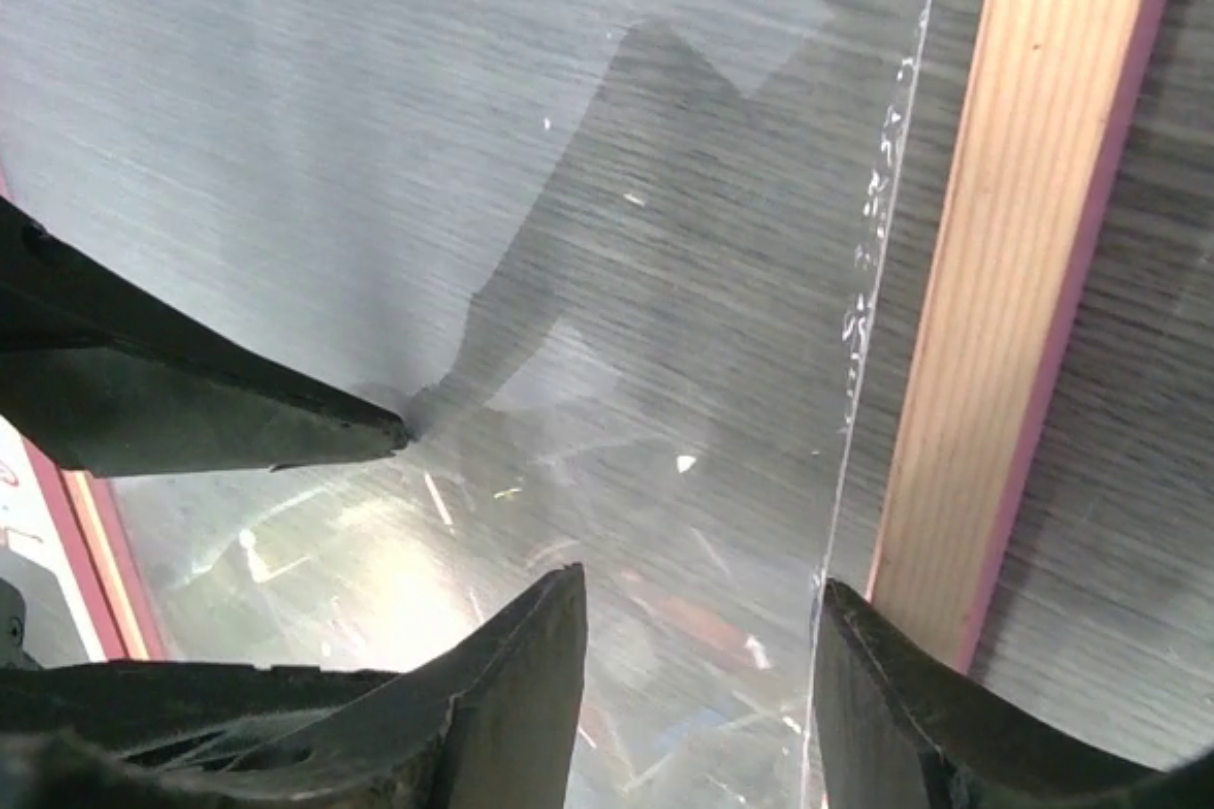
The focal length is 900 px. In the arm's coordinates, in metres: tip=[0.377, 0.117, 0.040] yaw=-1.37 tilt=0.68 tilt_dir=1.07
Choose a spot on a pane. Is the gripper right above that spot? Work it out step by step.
Pane: pixel (519, 207)
Going straight down, the gripper lands at: (770, 526)
Gap right in the image ≈ -0.056 m
Gap up in the image ≈ 0.054 m
Image right, in the arm's axes = (cos(yaw), sin(yaw)) = (cos(-1.37), sin(-1.37)) = (0.199, -0.980)
Image up, in the arm's axes = (-sin(yaw), cos(yaw)) = (0.980, 0.199)
Move = gap right · image right + gap up · image up = -0.056 · (0.199, -0.980) + 0.054 · (0.980, 0.199) = (0.042, 0.066) m
New position = tip + move = (0.377, 0.117) + (0.042, 0.066) = (0.419, 0.183) m
Distance to move = √(0.042² + 0.066²) = 0.078 m
Lined up (within 0.02 m)? 0.078 ≥ 0.02, so no
